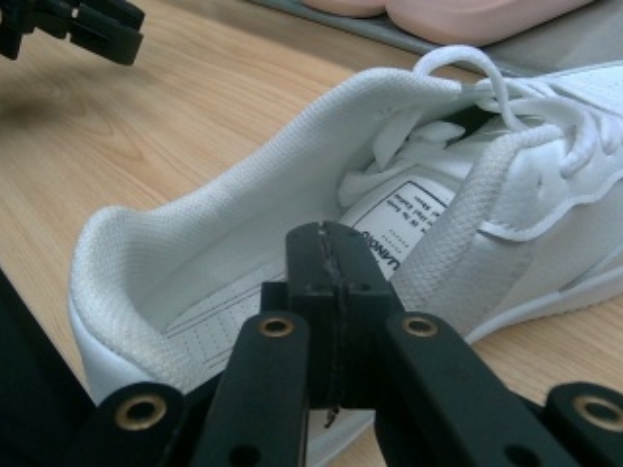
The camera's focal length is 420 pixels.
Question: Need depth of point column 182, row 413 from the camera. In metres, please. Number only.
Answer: 0.055

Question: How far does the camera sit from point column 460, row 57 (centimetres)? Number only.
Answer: 13.2

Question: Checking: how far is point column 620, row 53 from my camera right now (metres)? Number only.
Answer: 0.298

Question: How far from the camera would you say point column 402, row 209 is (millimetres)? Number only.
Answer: 147

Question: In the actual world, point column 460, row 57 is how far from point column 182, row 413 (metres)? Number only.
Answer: 0.126

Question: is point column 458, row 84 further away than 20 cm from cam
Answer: No

